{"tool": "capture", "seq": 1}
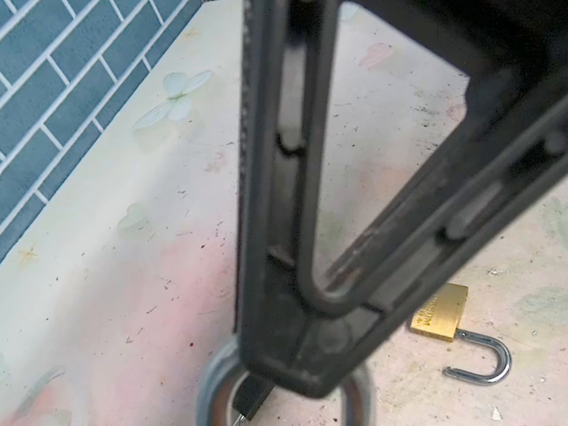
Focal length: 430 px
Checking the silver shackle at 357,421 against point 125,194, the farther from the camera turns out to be point 125,194.
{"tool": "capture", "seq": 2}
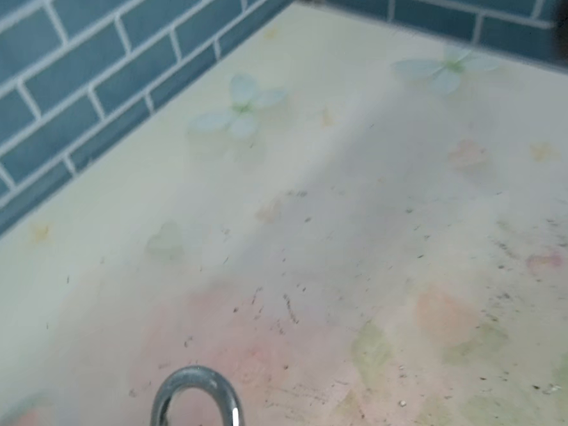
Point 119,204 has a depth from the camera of 45.6cm.
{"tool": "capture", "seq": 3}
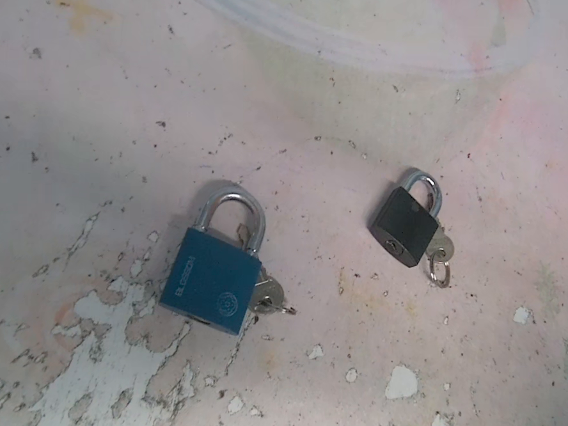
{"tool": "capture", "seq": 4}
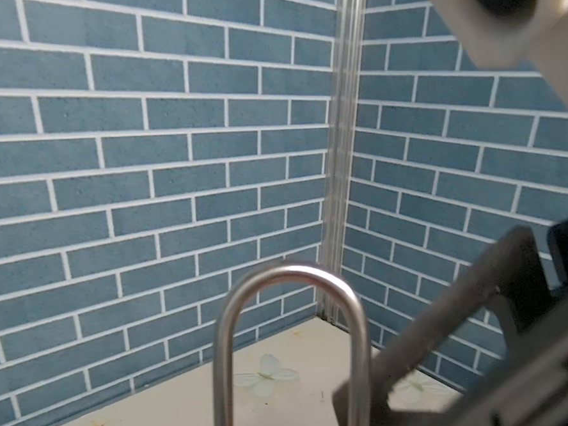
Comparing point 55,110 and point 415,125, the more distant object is point 415,125.
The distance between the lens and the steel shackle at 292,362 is 69.0cm.
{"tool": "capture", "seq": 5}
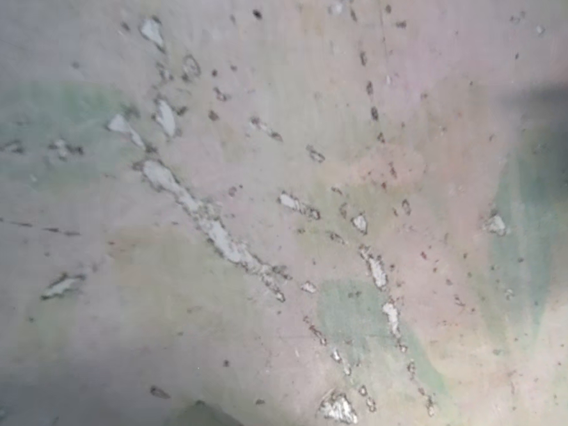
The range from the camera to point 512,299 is 12.5cm.
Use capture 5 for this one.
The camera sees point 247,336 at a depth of 10.2cm.
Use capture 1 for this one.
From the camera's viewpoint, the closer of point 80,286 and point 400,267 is point 400,267.
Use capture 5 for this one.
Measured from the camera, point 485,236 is 12.4cm away.
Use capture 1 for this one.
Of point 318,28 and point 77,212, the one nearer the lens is point 318,28.
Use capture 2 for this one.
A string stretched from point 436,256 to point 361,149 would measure 14.4cm.
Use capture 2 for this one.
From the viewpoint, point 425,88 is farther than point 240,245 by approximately 11.2cm.
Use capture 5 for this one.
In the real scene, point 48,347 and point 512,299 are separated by 12.4cm, point to point.
